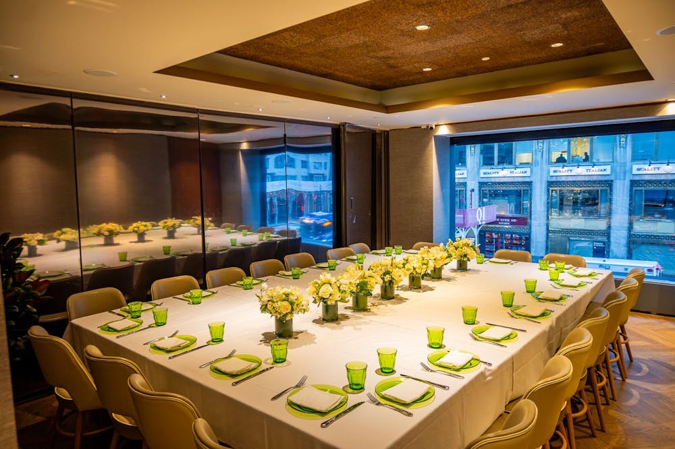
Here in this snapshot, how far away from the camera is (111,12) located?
7.84 ft

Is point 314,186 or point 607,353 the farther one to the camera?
point 314,186

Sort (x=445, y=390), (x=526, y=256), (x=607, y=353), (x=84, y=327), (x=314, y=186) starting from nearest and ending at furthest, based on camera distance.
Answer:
(x=445, y=390), (x=84, y=327), (x=607, y=353), (x=526, y=256), (x=314, y=186)

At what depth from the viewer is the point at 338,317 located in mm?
3143

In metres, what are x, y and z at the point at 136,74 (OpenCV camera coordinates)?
(-1.61, -1.20, 3.74)

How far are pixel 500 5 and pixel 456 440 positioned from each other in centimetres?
291

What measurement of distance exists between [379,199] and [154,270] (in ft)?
13.5

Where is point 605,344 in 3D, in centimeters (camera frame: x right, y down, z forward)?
(193, 87, 338)

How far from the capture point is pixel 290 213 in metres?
6.84

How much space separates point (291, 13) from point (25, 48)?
71.4 inches

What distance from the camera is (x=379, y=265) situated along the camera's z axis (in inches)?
139

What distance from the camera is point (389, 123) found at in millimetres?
7207

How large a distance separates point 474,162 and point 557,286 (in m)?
4.32

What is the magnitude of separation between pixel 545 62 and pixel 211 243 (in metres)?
4.43

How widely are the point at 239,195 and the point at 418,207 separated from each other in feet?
10.1

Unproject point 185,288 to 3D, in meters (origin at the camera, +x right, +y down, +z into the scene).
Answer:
(-1.35, 0.57, 4.14)

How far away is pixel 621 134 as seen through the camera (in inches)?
256

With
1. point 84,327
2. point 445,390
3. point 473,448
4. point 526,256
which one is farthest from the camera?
point 526,256

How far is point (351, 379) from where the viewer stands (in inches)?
80.5

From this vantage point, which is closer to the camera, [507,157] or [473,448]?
[473,448]

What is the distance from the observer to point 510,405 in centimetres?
257

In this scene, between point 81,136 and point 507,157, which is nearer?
point 81,136

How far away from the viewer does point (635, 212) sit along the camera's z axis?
259 inches
